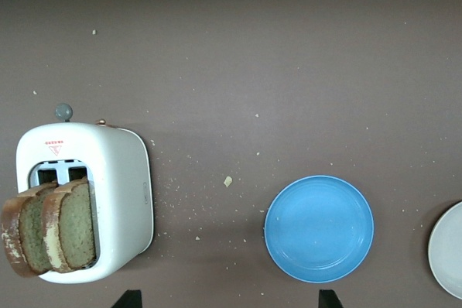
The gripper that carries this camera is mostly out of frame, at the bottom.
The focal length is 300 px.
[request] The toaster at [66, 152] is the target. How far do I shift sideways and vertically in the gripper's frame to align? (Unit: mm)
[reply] left by 233 millimetres, up by 82 millimetres
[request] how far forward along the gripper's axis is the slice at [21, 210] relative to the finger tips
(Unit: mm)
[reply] 173 millimetres
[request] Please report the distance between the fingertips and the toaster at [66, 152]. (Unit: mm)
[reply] 342 millimetres
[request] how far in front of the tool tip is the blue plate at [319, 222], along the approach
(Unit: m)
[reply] 0.391 metres
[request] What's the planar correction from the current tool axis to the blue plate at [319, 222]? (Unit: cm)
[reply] right by 13.8 centimetres, down by 4.6 centimetres
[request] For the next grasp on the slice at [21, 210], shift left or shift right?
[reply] left
